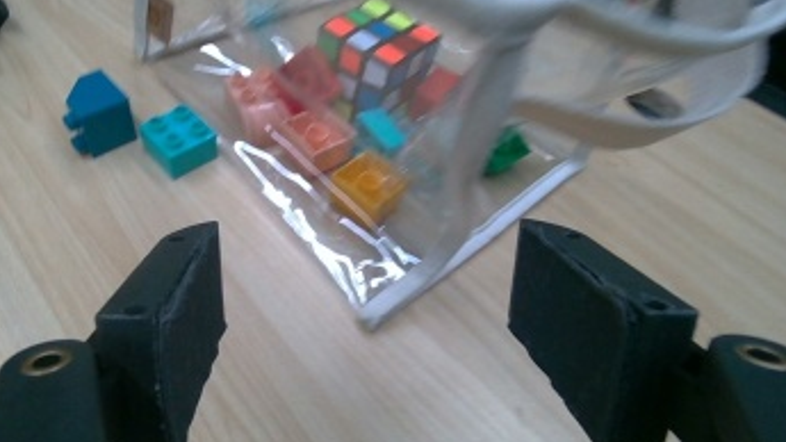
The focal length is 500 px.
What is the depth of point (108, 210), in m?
0.263
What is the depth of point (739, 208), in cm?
33.2
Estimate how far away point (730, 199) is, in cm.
33.6
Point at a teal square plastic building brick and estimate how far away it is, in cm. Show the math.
Location: (178, 137)
Opposite edges: (166, 113), (195, 168)
Apparent size = √((195 - 166)² + (168 - 113)²) = 62 px
Actual size ≈ 3.5 cm
Depth = focal length · actual size / apparent size = 500 · 3.5 / 62 = 28.2 cm
